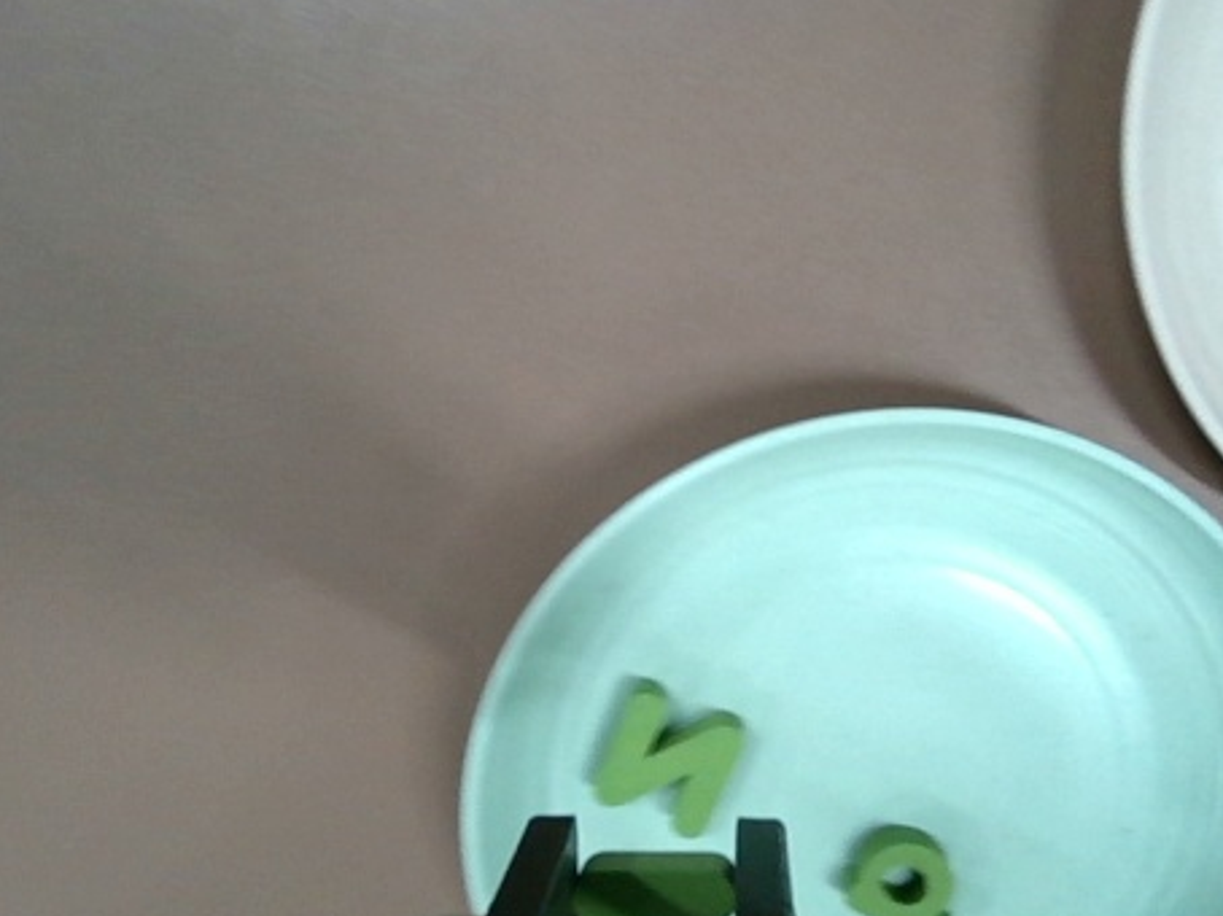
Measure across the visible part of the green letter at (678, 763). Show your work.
Physical span ≈ 2.9 cm
Edges: (613, 737), (725, 782)
Span in pixels = √((725 - 613)² + (782 - 737)²) = 121 px
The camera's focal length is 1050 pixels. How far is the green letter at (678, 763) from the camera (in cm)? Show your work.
Distance = focal length × physical span / span in pixels = 1050 × 2.9 / 121 = 25.2 cm
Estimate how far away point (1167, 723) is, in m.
0.249
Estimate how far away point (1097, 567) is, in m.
0.238
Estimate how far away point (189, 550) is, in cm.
24.9
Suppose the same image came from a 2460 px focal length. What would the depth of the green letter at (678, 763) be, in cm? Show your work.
Distance = focal length × physical span / span in pixels = 2460 × 2.9 / 121 = 59.0 cm
